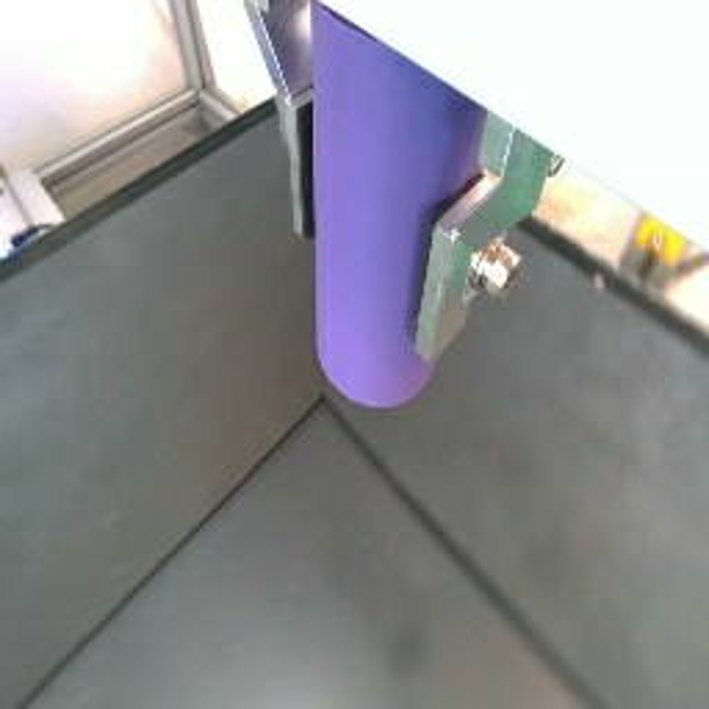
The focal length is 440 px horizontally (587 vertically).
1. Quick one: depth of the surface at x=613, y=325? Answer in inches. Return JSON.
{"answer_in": 12.7}
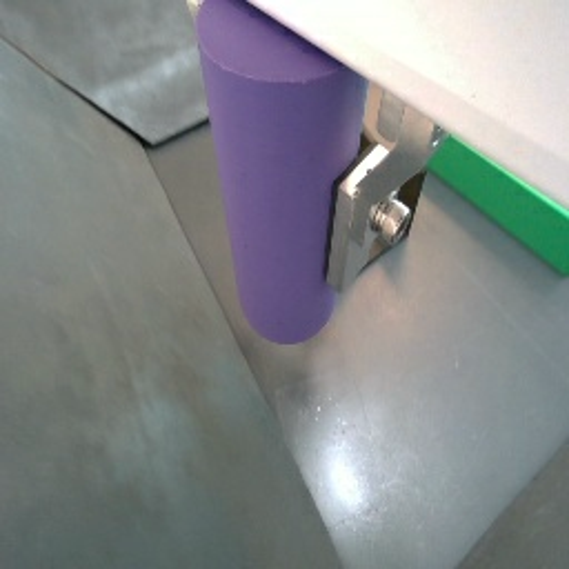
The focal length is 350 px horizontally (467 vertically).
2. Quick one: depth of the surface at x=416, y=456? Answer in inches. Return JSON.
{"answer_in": 11.6}
